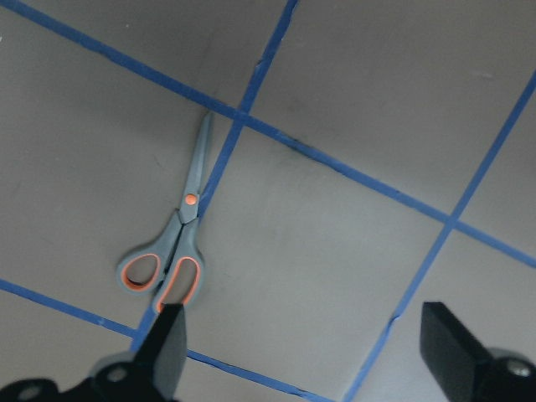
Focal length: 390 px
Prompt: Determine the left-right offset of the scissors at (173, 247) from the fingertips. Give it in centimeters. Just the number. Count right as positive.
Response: -10.4

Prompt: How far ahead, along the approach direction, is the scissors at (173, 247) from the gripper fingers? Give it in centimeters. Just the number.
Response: 20.8

